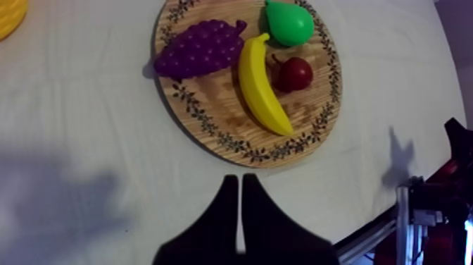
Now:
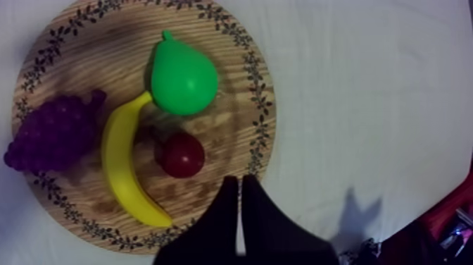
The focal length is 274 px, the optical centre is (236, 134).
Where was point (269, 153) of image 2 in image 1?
[341, 85]
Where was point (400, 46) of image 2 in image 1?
[396, 30]
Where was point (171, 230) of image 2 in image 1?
[289, 142]
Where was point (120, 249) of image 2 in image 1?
[250, 161]
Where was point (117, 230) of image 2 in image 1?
[248, 142]
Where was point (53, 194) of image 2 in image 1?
[192, 107]
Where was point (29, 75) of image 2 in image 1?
[173, 10]
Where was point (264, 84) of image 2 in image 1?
[328, 40]
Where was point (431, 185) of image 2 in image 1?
[442, 138]
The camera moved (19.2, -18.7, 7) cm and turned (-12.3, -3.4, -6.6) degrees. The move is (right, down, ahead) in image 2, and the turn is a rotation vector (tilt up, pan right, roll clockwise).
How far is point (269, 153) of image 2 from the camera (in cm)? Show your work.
In image 1: (341, 85)
Lens distortion: too large to triangulate
Estimated depth ≈ 36.9 cm
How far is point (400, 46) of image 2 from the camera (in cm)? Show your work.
In image 1: (396, 30)
Lens distortion: too large to triangulate
Estimated depth ≈ 47.3 cm
